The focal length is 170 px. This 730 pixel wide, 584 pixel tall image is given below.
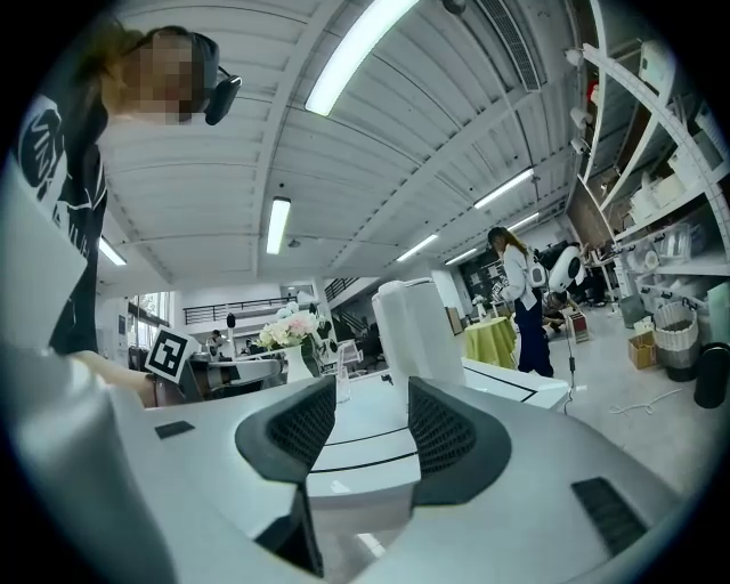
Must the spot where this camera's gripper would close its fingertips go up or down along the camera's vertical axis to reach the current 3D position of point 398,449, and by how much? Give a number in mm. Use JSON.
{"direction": "down", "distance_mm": 191}

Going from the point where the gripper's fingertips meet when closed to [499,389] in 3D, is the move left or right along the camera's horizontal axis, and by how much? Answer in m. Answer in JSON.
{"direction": "right", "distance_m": 0.279}

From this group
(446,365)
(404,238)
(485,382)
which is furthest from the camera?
(404,238)

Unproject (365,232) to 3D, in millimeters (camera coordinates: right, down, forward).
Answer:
(-35, -1216, 3345)

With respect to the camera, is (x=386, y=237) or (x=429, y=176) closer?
(x=429, y=176)

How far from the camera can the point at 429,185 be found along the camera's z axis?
2546 mm

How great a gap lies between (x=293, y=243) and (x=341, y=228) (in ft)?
3.333

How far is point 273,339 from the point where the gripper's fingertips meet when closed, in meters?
0.473

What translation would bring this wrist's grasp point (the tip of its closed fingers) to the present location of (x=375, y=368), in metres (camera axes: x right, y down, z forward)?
(0.229, 1.946, 4.141)

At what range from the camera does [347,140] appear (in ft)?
5.098

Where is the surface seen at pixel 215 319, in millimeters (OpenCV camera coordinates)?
(-4361, 790, 3933)

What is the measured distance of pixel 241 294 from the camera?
4075 millimetres

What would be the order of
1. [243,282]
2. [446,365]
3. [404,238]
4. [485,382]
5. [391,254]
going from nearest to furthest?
1. [446,365]
2. [485,382]
3. [243,282]
4. [404,238]
5. [391,254]

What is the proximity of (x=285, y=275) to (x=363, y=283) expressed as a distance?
203.8cm

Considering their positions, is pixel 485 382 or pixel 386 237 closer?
pixel 485 382

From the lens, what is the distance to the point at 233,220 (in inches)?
81.85

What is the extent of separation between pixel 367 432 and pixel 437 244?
5250 millimetres

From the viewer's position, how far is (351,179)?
2.137 metres

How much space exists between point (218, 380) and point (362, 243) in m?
3.656

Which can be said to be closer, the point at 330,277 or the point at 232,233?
the point at 232,233

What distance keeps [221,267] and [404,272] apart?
496.2cm

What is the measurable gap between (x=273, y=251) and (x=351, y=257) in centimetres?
215.7

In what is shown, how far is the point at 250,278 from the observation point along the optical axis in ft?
11.555

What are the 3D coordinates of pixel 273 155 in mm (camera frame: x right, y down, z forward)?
(-1032, -1501, 1445)

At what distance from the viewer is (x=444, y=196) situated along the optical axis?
289.7cm

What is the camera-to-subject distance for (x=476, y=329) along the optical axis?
1.635m

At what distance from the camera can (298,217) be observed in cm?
256.3
